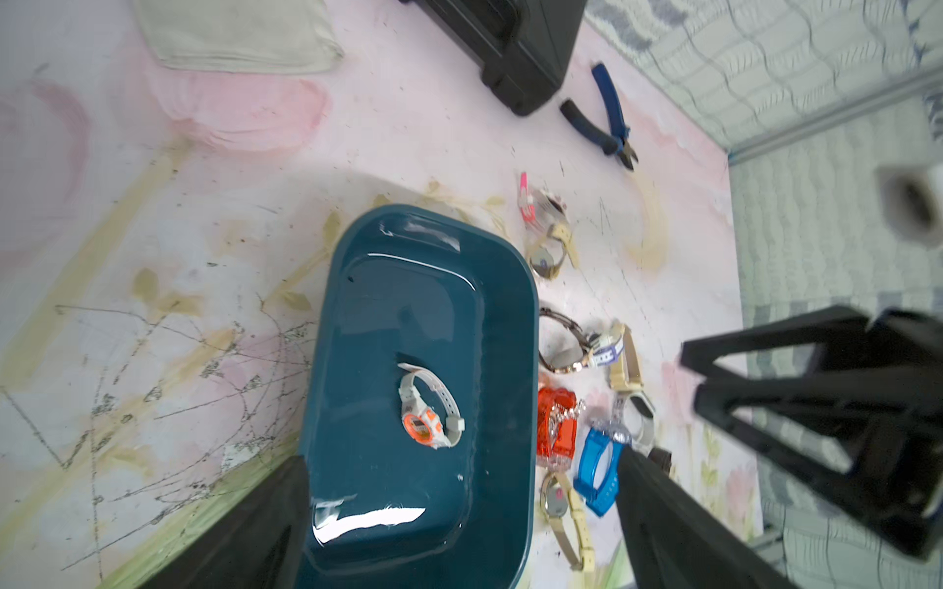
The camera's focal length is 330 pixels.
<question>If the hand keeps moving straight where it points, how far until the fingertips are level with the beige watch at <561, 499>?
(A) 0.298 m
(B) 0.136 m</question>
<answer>B</answer>
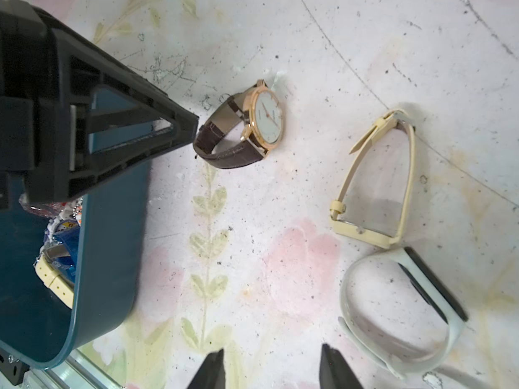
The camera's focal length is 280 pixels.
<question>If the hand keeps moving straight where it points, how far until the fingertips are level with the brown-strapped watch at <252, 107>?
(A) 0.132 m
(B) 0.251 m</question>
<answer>A</answer>
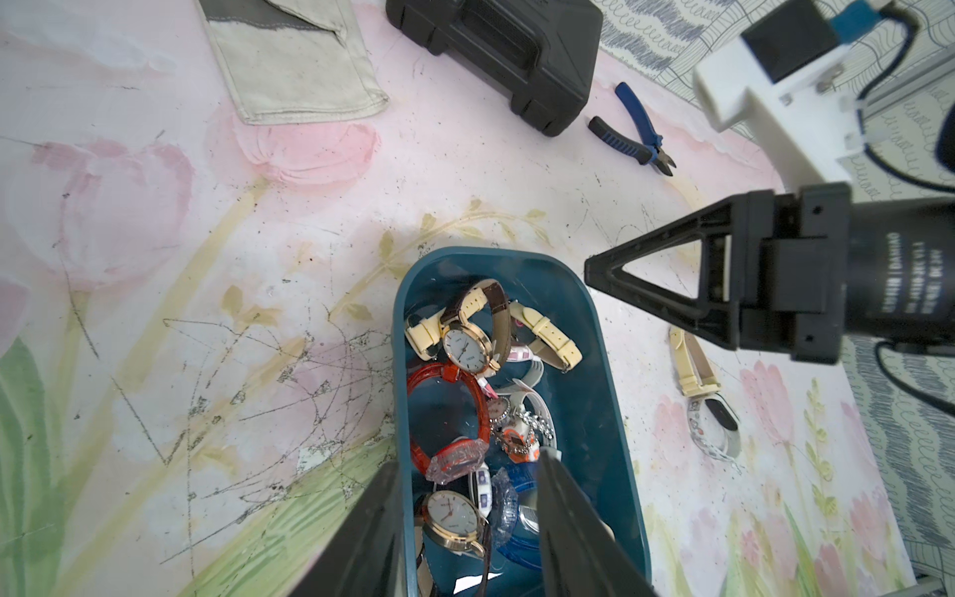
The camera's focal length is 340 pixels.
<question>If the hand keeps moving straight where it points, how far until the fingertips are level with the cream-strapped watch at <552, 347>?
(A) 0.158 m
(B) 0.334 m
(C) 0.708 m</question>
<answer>A</answer>
